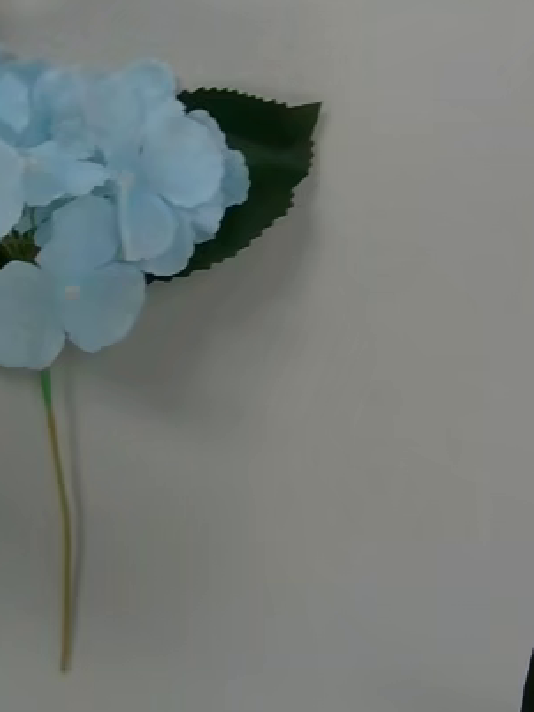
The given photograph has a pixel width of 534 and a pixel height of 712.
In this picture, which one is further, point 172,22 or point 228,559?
point 228,559

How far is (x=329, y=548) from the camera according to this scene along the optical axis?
0.292m

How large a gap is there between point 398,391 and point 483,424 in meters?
0.033

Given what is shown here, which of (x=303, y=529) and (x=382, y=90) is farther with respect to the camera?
(x=303, y=529)

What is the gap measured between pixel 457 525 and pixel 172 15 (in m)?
0.230

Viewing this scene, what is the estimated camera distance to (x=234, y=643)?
0.311m

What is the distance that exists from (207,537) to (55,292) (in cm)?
13.6

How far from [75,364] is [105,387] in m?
0.017

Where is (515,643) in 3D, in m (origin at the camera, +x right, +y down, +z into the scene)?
(0.096, 0.111, 0.279)

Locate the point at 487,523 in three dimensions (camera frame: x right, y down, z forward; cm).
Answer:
(8.4, 6.4, 27.3)

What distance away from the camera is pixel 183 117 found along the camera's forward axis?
240 millimetres

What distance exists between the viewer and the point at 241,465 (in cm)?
29.5

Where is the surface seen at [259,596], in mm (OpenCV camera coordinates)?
(-4, 103, 304)

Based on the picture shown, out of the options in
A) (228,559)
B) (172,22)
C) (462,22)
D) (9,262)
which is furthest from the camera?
(228,559)

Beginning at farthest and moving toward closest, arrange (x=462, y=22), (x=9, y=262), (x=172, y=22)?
(x=172, y=22) > (x=462, y=22) > (x=9, y=262)

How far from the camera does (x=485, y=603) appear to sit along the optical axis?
27.9 centimetres

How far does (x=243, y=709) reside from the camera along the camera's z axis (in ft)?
1.037

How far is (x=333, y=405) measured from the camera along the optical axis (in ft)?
0.918

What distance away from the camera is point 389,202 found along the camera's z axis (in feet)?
0.854

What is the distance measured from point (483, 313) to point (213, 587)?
0.537 ft

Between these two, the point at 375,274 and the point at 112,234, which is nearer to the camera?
the point at 112,234

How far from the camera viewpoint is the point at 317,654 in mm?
302

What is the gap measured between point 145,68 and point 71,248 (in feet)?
0.319
